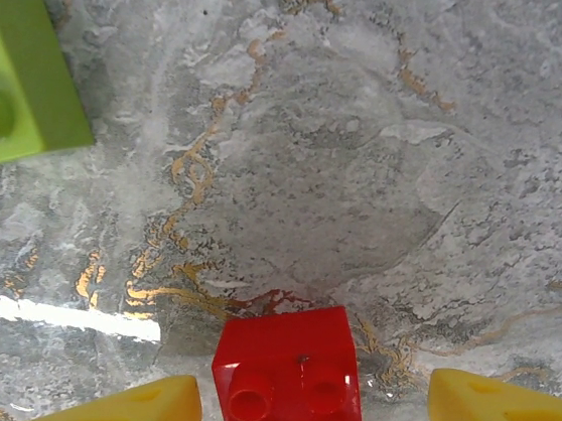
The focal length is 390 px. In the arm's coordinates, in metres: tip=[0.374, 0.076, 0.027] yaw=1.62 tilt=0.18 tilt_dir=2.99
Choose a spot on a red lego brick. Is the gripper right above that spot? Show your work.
Red lego brick: at (284, 369)
Where the gripper would land: (313, 390)
Error right in the picture ≈ -0.007 m
Error up in the picture ≈ 0.009 m
Picture right, in the arm's axes = (cos(yaw), sin(yaw)) = (cos(1.62), sin(1.62)) = (-0.049, 0.999)
Picture up, in the arm's axes = (-sin(yaw), cos(yaw)) = (-0.999, -0.049)
Move = error right × picture right + error up × picture up = -0.007 × (-0.049, 0.999) + 0.009 × (-0.999, -0.049) = (-0.009, -0.007) m
New position = tip + move = (0.374, 0.076) + (-0.009, -0.007) = (0.365, 0.069) m
Distance to move = √((-0.009)² + (-0.007)²) = 0.011 m
Lined up (within 0.02 m)? 0.011 < 0.02, so yes
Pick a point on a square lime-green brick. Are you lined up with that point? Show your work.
Square lime-green brick: at (33, 109)
Where the gripper would land: (313, 390)
Error right in the picture ≈ -0.049 m
Error up in the picture ≈ 0.063 m
Picture right, in the arm's axes = (cos(yaw), sin(yaw)) = (cos(1.62), sin(1.62)) = (-0.049, 0.999)
Picture up, in the arm's axes = (-sin(yaw), cos(yaw)) = (-0.999, -0.049)
Move = error right × picture right + error up × picture up = -0.049 × (-0.049, 0.999) + 0.063 × (-0.999, -0.049) = (-0.061, -0.052) m
New position = tip + move = (0.374, 0.076) + (-0.061, -0.052) = (0.313, 0.024) m
Distance to move = √((-0.061)² + (-0.052)²) = 0.080 m
Lined up (within 0.02 m)? 0.080 ≥ 0.02, so no
